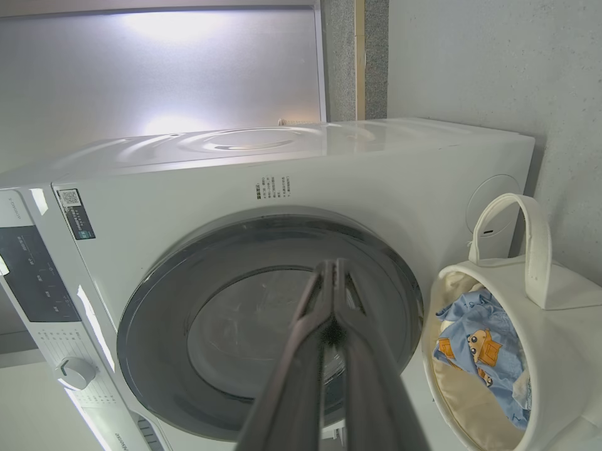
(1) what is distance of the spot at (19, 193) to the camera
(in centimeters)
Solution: About 39.6 cm
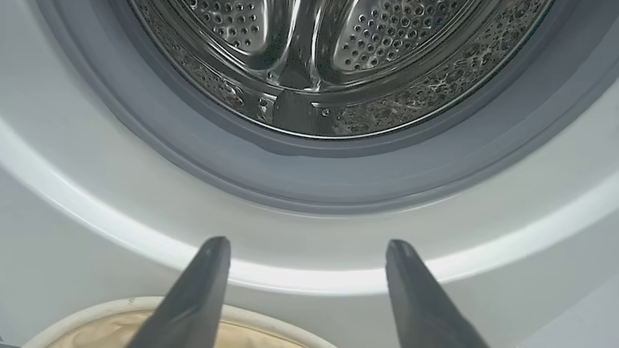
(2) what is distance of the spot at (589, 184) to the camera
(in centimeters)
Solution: About 27.6 cm
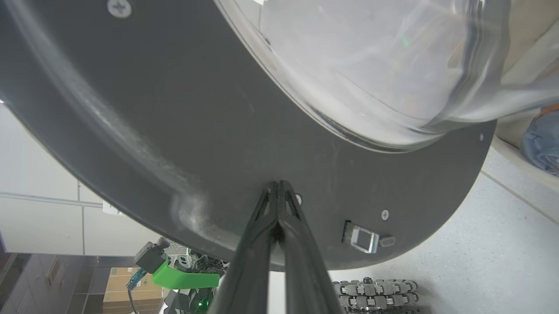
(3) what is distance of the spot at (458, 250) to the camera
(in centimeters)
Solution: About 42.7 cm
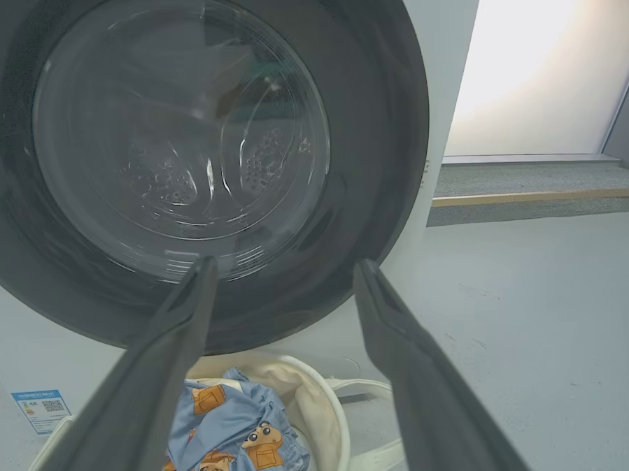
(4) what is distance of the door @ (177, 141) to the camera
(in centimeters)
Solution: About 36.8 cm
